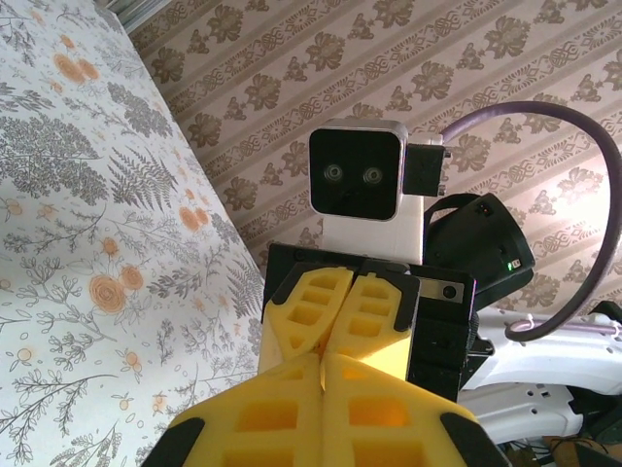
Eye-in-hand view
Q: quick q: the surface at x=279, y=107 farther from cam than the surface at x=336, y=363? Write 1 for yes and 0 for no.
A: 1
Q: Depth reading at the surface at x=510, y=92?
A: I'd estimate 25.2 inches.
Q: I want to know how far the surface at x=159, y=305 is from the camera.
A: The camera is 16.4 inches from the surface at x=159, y=305.
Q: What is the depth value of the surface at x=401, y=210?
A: Estimated at 7.0 inches.
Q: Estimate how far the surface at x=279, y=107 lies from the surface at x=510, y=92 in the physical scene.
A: They're about 16.0 inches apart.
